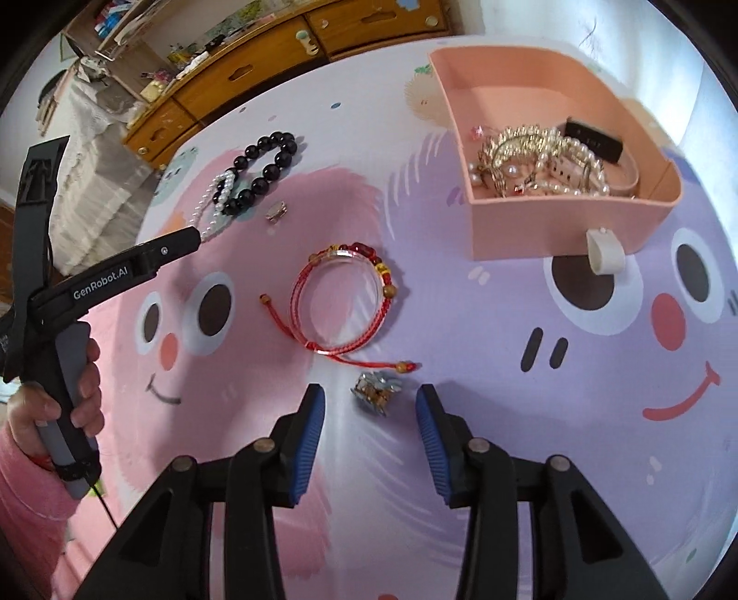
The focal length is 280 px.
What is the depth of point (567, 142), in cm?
10.7
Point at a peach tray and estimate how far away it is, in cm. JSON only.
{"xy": [553, 225], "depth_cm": 10.0}
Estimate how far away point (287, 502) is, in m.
0.064
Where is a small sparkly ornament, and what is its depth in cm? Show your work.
Location: (374, 393)
Edge pixels: (358, 378), (390, 397)
Size in pixels = sqrt((390 - 358)^2 + (397 - 378)^2) = 37 px
Real size ≈ 1.9 cm
Depth = focal length * real size / size in pixels = 280 * 1.9 / 37 = 14.4 cm
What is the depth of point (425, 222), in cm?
15.4
